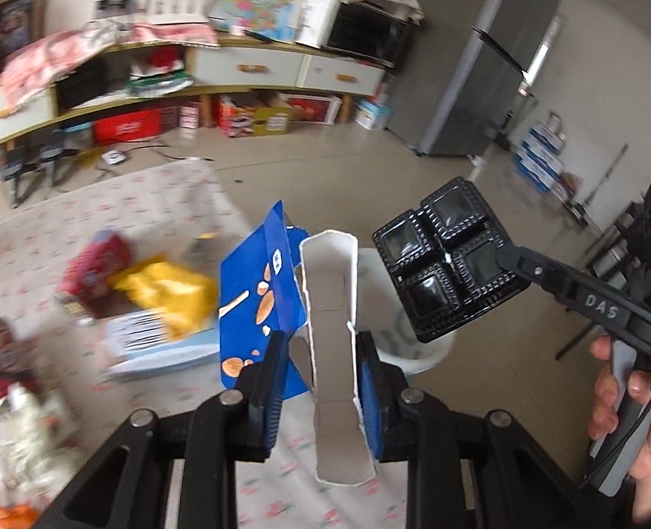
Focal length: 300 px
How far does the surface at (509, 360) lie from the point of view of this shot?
It's 764 mm away.
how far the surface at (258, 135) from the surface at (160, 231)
It comes to 1000 mm.
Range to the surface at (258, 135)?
About 1159 mm from the camera.
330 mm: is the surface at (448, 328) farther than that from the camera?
No.
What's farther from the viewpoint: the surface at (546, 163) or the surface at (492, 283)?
The surface at (546, 163).
